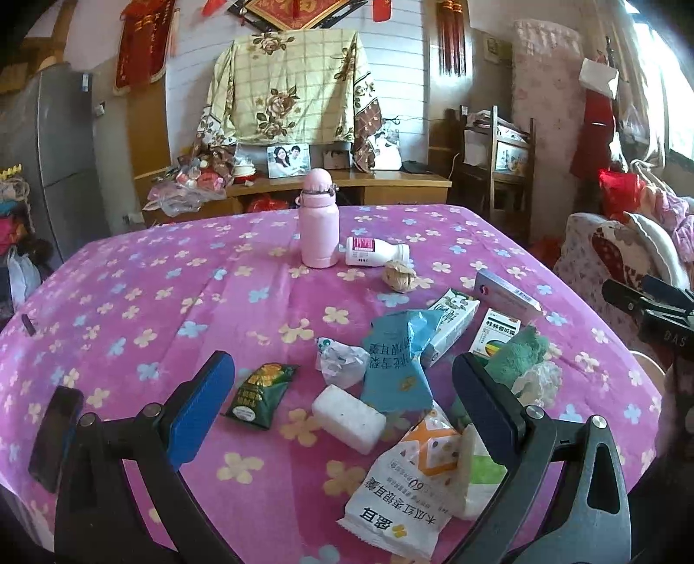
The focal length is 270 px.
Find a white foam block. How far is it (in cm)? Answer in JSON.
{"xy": [341, 414], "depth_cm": 19.4}
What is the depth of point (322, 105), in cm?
130.1
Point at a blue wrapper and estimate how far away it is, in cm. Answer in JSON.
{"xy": [396, 384], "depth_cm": 23.1}
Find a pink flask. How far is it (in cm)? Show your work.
Position in the image: (319, 216)
Opposite edges: (298, 218), (338, 218)
Size in pixels = 338 − 298 = 40 px
True size ≈ 6.6 cm
Depth = focal length × true size / size in pixels = 270 × 6.6 / 40 = 44.5 cm
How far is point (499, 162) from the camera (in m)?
1.255
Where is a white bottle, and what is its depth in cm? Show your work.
Position in the image: (365, 251)
Opposite edges: (346, 250), (409, 253)
Size in pixels = √((409 − 346)² + (253 − 250)²) = 63 px
True size ≈ 11.0 cm
Depth = focal length × true size / size in pixels = 270 × 11.0 / 63 = 47.1 cm
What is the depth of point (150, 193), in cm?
115.9
